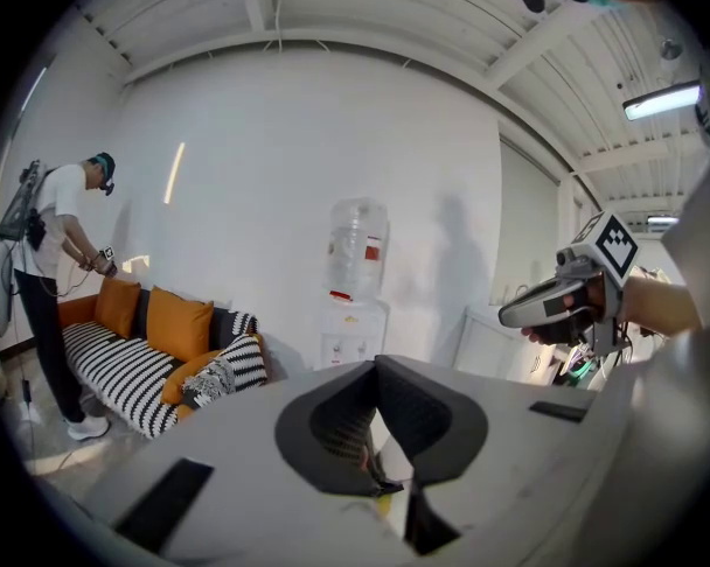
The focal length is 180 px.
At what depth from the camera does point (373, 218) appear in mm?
718

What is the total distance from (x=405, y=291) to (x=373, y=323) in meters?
0.411

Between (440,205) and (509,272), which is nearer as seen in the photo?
(440,205)

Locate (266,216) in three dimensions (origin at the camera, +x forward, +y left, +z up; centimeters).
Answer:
(87.8, 48.9, 36.4)

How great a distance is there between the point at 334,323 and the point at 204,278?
85.5cm

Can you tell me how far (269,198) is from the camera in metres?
0.863

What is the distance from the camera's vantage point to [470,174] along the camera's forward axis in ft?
3.154

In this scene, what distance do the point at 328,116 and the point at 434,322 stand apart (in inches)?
58.81

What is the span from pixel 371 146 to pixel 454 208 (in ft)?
2.157

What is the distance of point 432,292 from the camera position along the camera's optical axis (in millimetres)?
1066

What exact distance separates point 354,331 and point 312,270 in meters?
0.430

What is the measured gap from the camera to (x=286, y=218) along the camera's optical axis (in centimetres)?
89.4

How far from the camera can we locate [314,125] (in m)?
0.811

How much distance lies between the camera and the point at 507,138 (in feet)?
3.277

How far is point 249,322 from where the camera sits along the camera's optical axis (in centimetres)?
92.2

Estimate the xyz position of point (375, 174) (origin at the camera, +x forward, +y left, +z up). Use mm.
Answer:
(904, -113, 631)

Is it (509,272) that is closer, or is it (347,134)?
(347,134)

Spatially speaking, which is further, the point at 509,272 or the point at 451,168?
the point at 509,272

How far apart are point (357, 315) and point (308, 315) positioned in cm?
39.8

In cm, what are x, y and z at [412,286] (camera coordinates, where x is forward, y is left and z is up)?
(104.2, -35.3, -2.0)

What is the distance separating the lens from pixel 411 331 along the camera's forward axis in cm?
108.9
